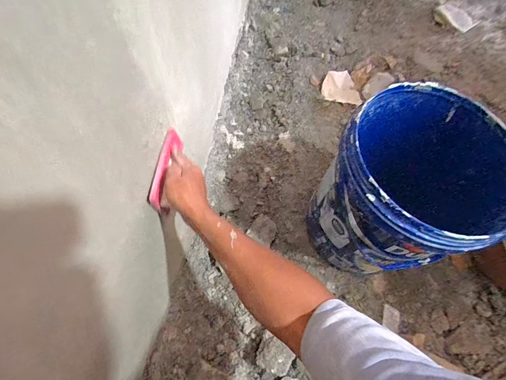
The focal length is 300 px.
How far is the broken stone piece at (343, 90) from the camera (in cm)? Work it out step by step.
Edge pixels: (320, 92), (359, 92)
True size ≈ 13.8 cm
Size in the image = 359 − 320 = 39 px
Depth = focal length × true size ÷ size in the image = 300 × 13.8 ÷ 39 = 106.2 cm
